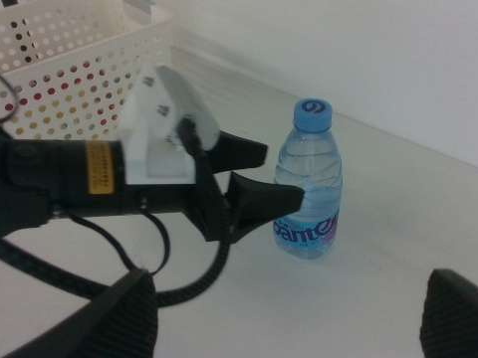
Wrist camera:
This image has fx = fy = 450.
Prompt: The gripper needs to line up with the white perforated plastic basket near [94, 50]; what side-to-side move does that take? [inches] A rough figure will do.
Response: 8 inches left

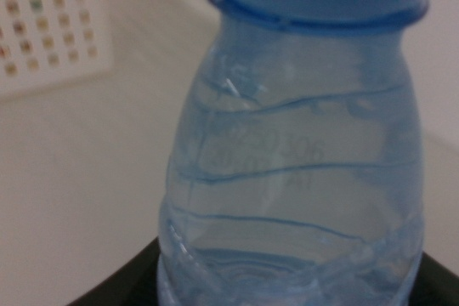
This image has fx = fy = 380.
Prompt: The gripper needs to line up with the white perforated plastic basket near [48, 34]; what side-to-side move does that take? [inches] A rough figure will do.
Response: 7 inches left

